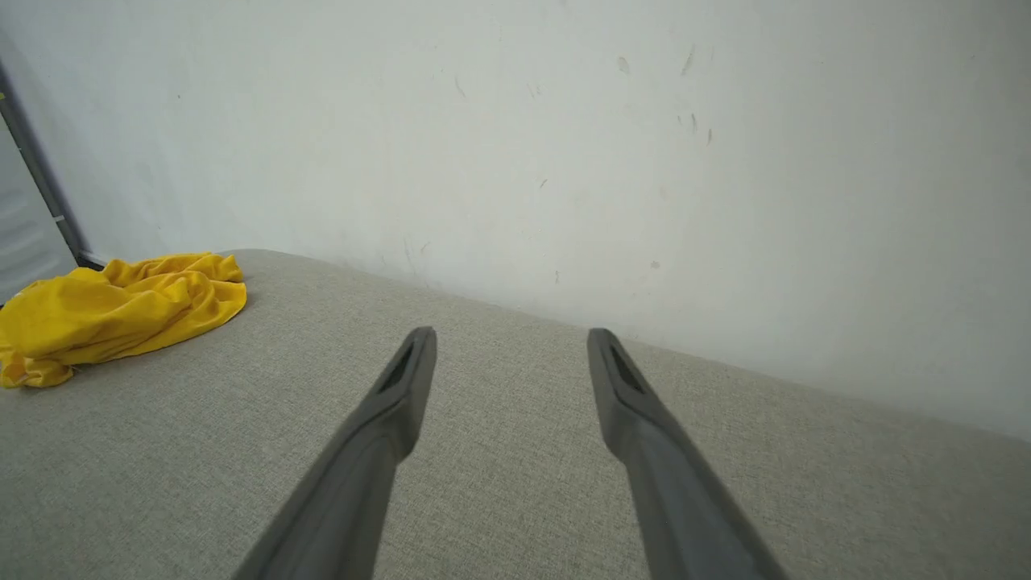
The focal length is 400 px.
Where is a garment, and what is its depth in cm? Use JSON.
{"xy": [112, 309], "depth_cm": 33.3}
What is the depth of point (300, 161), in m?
0.680
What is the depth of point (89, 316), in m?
0.315
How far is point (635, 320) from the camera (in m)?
0.533
